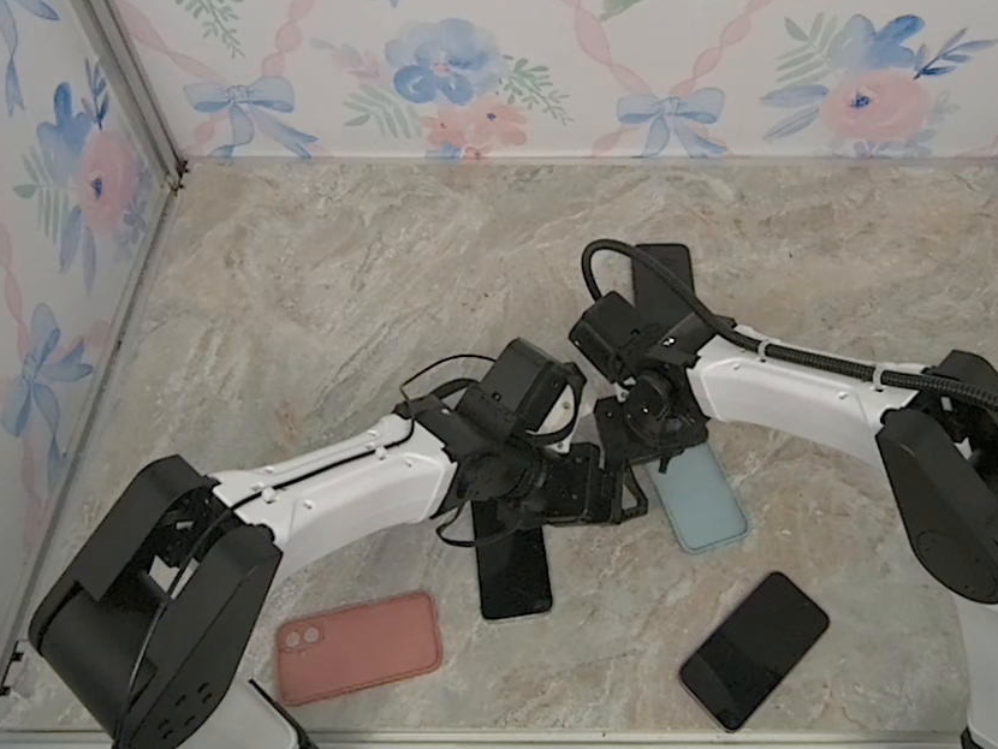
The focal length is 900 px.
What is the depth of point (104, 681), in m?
0.45
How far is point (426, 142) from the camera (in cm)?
124.6
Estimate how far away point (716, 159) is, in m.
1.26
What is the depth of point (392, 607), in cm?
86.3
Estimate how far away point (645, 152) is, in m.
1.26
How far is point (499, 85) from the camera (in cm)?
117.9
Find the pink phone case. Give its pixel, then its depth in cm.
(388, 638), 85.4 cm
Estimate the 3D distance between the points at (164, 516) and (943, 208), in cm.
103.7
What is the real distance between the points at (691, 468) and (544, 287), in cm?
28.7
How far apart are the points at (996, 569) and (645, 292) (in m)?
0.61
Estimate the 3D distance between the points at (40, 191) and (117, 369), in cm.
22.6
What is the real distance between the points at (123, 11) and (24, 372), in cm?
44.1
